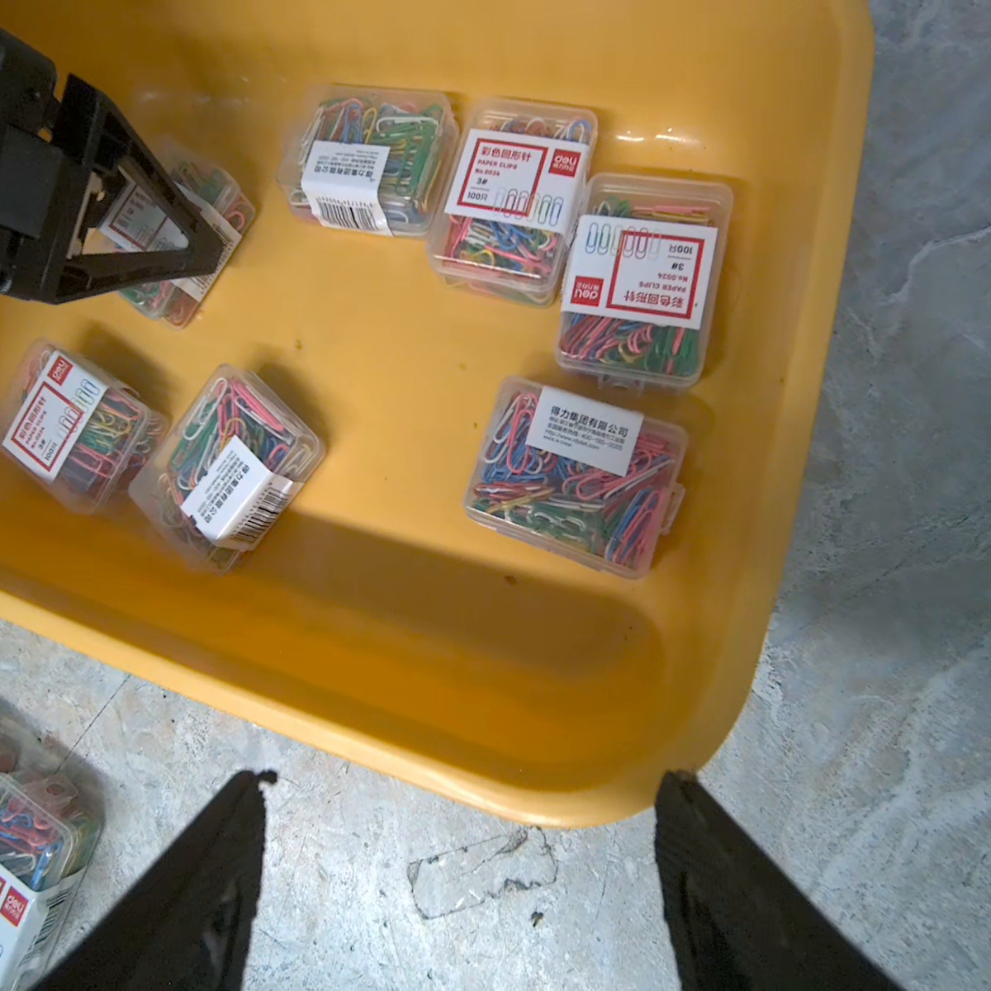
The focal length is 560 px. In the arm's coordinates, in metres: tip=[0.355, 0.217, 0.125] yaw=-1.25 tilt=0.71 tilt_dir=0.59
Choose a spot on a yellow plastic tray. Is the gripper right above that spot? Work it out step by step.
Yellow plastic tray: at (517, 679)
Where the gripper would land: (507, 729)
Offset right in the image ≈ -0.001 m
Offset up in the image ≈ 0.010 m
Image right, in the arm's axes = (cos(yaw), sin(yaw)) = (cos(-1.25), sin(-1.25)) = (0.315, -0.949)
Image up, in the arm's axes = (-sin(yaw), cos(yaw)) = (0.949, 0.315)
Move = offset right * image right + offset up * image up = -0.001 * (0.315, -0.949) + 0.010 * (0.949, 0.315) = (0.009, 0.004) m
Goal = tip + move = (0.355, 0.217) + (0.009, 0.004) = (0.364, 0.221) m
Distance to move = sqrt(0.009^2 + 0.004^2) = 0.010 m
Lined up (within 0.02 m)? 0.010 < 0.02, so yes
